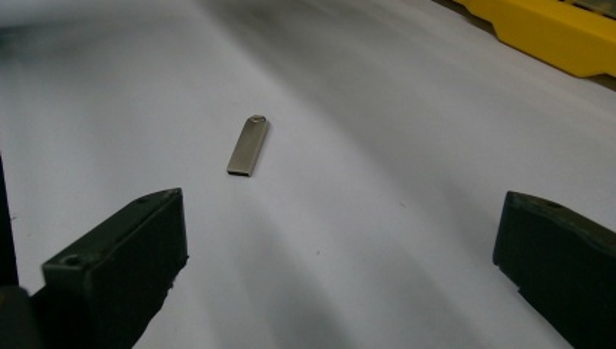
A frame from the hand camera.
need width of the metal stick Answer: Best guess: 0.014 metres.
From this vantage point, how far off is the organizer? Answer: Estimated at 0.168 metres.
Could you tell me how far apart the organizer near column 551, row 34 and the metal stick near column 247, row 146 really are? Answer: About 0.173 metres apart.
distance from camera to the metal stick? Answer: Roughly 0.168 metres.
